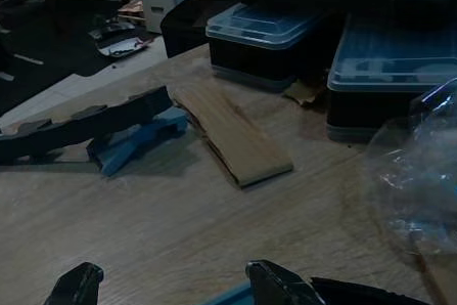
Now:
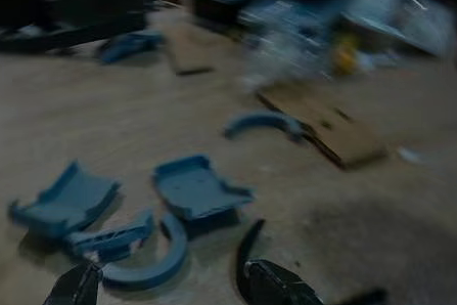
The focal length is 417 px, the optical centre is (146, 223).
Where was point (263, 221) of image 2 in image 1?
out of view
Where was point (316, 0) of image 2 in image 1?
[448, 32]
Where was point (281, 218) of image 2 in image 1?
out of view
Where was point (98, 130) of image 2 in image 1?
out of view
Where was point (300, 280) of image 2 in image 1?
on the gripper
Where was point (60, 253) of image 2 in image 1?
out of view
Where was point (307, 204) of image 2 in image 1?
out of view
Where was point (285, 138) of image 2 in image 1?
out of view
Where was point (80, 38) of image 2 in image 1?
[64, 138]
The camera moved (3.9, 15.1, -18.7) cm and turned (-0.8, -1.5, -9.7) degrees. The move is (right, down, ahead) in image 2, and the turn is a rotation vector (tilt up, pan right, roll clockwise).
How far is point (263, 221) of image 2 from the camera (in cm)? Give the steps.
Match in image 1: out of view, so can't triangulate
Depth by eye ≈ 27.7 cm
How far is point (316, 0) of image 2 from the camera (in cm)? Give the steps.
Match in image 1: (448, 32)
Lens distortion: small
With the camera's turn undone = (448, 32) rotated by (0.8, 1.5, 9.7) degrees = (496, 77)
Disparity in x = 496 - 316 = 180 px
Pixels from centre = 496 - 146 = 350 px
Depth = (focal length · move right - pixels from centre · move ahead) / disparity = (417 · 3.9 - 350 · (-18.7)) / 180 = (1626.3 - (-6545)) / 180 = 8171.3 / 180 = 45.4 cm
